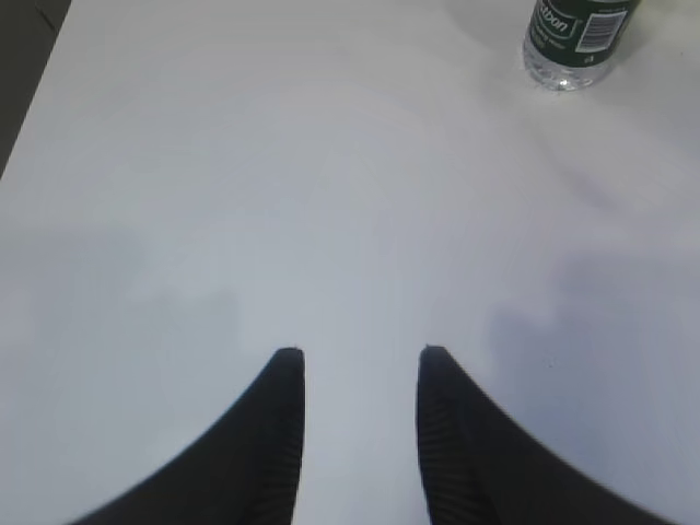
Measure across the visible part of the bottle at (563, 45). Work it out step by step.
Actual size ≈ 5.8 cm
Endpoints: (523, 45), (616, 45)
Size in pixels = 616 − 523 = 93 px
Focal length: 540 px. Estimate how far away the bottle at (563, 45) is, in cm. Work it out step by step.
Distance = focal length × actual size ÷ size in pixels = 540 × 5.8 ÷ 93 = 33.7 cm
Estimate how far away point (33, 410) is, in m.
0.316
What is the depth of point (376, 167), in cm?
36.1
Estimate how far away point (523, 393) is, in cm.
30.0
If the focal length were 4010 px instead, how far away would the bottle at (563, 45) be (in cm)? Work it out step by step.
Distance = focal length × actual size ÷ size in pixels = 4010 × 5.8 ÷ 93 = 250.1 cm
